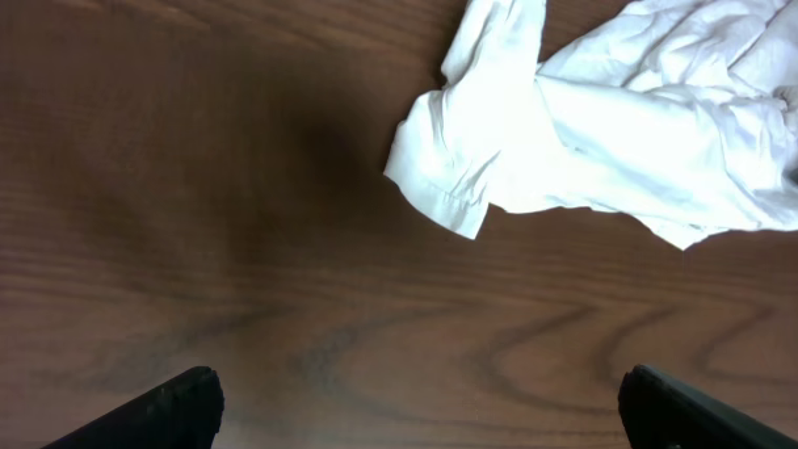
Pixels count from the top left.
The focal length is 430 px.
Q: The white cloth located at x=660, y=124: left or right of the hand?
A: Right
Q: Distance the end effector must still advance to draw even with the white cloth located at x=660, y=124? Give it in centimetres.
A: 27.8 cm
